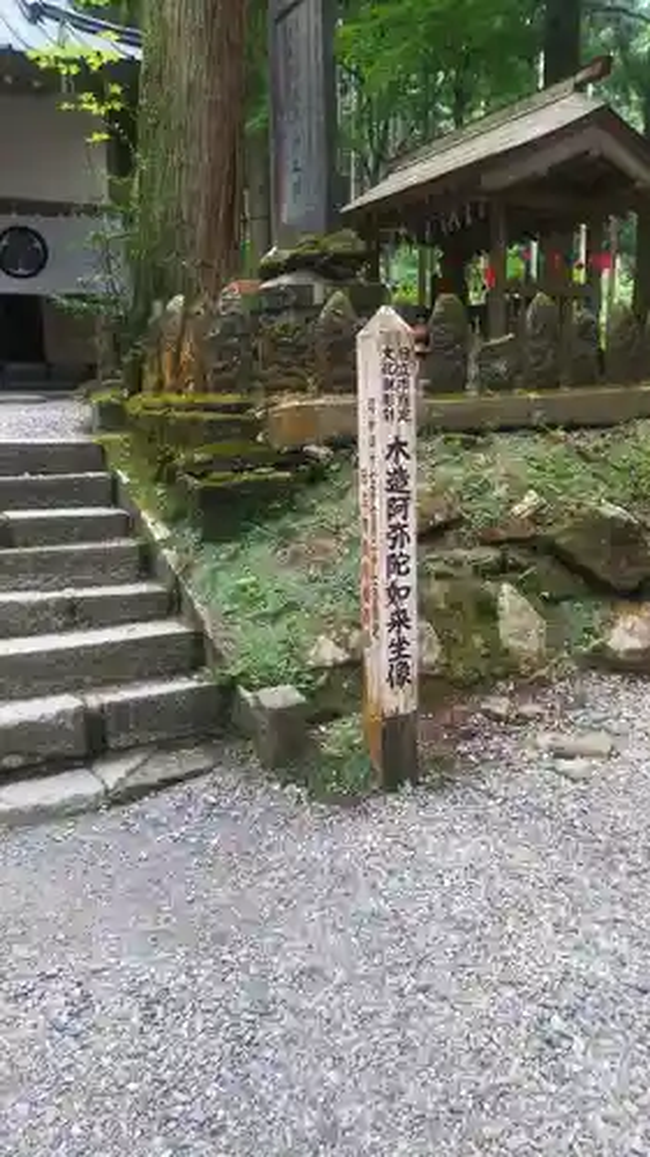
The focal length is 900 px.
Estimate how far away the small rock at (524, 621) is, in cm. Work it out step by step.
Opposite edges: (515, 587), (521, 671)
Real size ≈ 38.0 cm
Apparent size = √((521 - 515)² + (671 - 587)²) = 84 px
Distance = focal length × real size / apparent size = 900 × 38.0 / 84 = 407.1 cm
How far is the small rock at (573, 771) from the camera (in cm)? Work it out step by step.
Opposite edges: (553, 766), (592, 768)
Real size ≈ 14.9 cm
Apparent size = √((592 - 553)² + (768 - 766)²) = 39 px
Distance = focal length × real size / apparent size = 900 × 14.9 / 39 = 343.8 cm
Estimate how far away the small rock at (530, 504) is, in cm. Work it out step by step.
Opposite edges: (536, 491), (512, 516)
Real size ≈ 16.8 cm
Apparent size = √((536 - 512)² + (516 - 491)²) = 35 px
Distance = focal length × real size / apparent size = 900 × 16.8 / 35 = 432.0 cm
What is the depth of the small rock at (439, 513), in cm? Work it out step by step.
Opposite edges: (433, 486), (433, 536)
Real size ≈ 23.7 cm
Apparent size = 536 - 486 = 50 px
Distance = focal length × real size / apparent size = 900 × 23.7 / 50 = 426.6 cm
